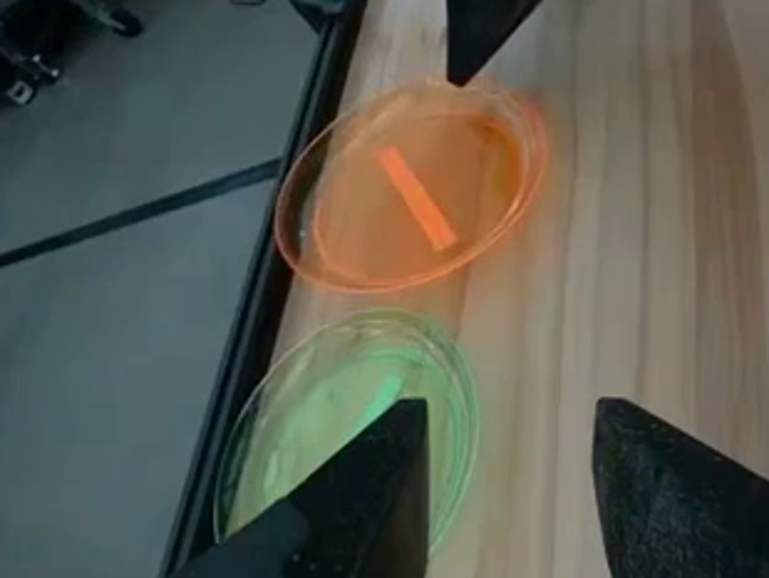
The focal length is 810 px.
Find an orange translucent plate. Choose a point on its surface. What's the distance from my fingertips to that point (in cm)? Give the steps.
Where the fingertips would meet: pixel (527, 443), depth: about 11.0 cm
Orange translucent plate: pixel (410, 184), depth: about 47.3 cm
Ahead = object depth - fingertip depth = 47.3 - 11.0 = 36.3 cm
Right of the fingertips: about -3.5 cm
Down from the fingertips: about -8.8 cm
Straight-line distance = sqrt(ahead^2 + right^2 + down^2) = sqrt(36.3^2 + (-3.5)^2 + (-8.8)^2) = 37.5 cm
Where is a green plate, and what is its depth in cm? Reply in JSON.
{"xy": [383, 358], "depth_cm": 41.6}
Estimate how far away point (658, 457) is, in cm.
8.5
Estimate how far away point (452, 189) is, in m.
0.45
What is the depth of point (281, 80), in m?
2.50
